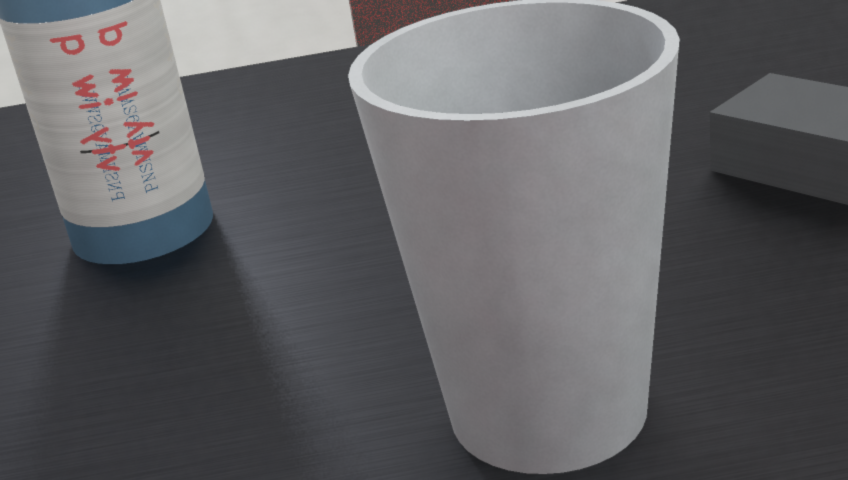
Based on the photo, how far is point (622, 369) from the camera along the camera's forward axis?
0.275 m

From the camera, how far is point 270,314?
0.369 metres

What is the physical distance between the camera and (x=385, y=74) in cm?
27.8

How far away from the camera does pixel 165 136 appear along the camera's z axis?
40.1cm

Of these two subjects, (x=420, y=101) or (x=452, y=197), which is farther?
(x=420, y=101)

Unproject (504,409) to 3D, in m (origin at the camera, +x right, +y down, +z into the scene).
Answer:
(0.019, 0.040, 0.276)

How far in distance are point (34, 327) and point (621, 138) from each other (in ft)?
0.738

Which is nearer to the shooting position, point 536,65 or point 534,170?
point 534,170

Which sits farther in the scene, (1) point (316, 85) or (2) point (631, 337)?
(1) point (316, 85)

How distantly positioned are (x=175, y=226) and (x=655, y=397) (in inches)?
7.41

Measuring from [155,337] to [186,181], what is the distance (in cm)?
6.9

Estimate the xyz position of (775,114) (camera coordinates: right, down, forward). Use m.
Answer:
(0.118, -0.042, 0.395)

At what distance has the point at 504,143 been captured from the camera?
9.15 inches

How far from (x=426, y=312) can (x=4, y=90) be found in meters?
2.489

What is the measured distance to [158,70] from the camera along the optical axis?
393 millimetres

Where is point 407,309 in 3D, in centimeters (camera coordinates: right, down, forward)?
(-0.5, 2.1, 36.0)

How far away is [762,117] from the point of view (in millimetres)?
394

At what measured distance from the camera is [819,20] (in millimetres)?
528

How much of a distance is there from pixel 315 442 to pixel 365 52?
10.4 centimetres

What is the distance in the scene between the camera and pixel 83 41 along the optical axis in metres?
0.374

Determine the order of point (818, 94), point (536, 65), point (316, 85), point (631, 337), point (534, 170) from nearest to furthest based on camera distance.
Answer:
1. point (534, 170)
2. point (631, 337)
3. point (536, 65)
4. point (818, 94)
5. point (316, 85)

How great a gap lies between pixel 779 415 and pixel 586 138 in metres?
0.104

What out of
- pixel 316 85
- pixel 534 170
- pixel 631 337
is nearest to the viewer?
pixel 534 170
